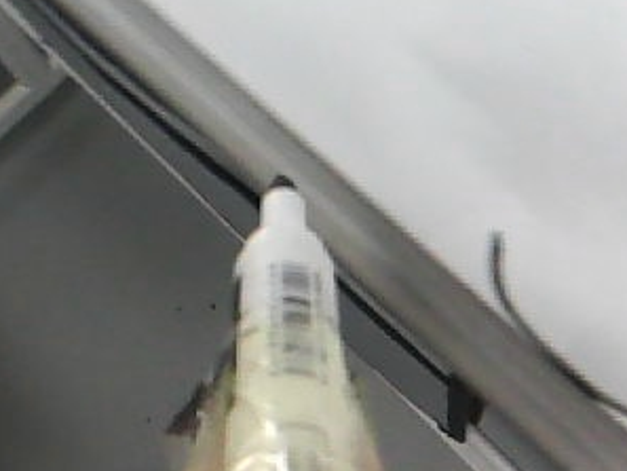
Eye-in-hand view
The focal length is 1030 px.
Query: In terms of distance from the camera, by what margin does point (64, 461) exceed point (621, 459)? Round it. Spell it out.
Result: Eighty-six centimetres
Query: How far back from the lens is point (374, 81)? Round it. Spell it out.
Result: Twenty-two centimetres
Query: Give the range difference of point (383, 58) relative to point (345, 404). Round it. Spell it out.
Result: Nine centimetres
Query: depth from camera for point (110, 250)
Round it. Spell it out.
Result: One hundred fourteen centimetres
